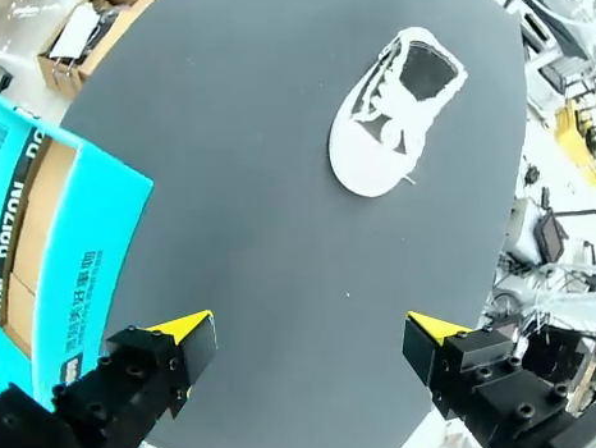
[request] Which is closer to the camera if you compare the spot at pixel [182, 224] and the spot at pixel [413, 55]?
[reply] the spot at pixel [413, 55]
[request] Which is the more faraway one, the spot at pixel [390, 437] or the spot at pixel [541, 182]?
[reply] the spot at pixel [541, 182]
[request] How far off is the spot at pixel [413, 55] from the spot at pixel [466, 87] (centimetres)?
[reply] about 20.1 cm
